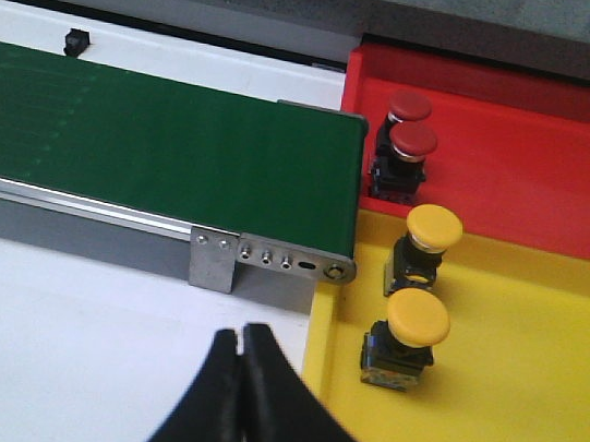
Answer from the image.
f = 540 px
The width of the red button at 407,104 is 35 mm.
The camera is separated from the yellow tray at 494,420 by 361 mm.
The z-distance from the camera to the red button at 407,104 is 457 mm.
